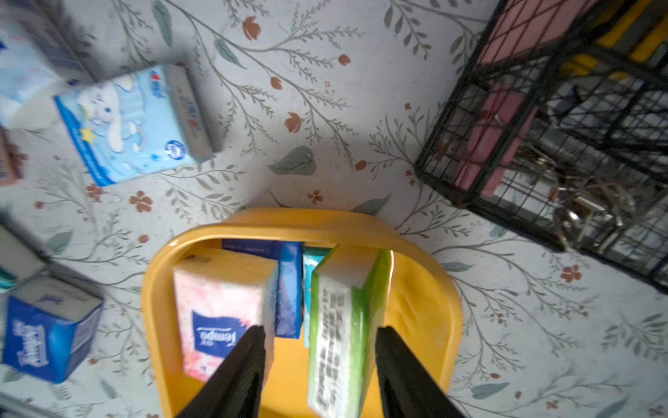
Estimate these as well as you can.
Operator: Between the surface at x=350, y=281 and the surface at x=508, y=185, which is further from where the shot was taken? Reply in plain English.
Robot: The surface at x=508, y=185.
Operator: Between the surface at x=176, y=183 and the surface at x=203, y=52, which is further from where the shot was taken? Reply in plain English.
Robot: The surface at x=176, y=183.
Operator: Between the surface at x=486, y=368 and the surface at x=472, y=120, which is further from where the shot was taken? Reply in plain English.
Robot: The surface at x=486, y=368.
